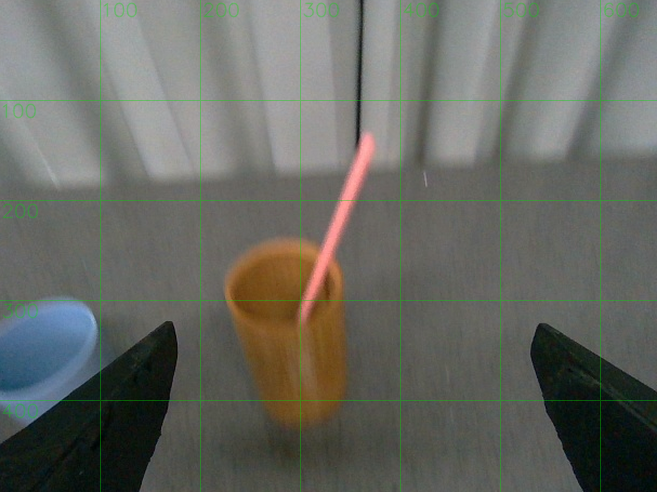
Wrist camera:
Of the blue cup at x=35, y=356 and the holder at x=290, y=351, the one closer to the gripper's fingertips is the holder.
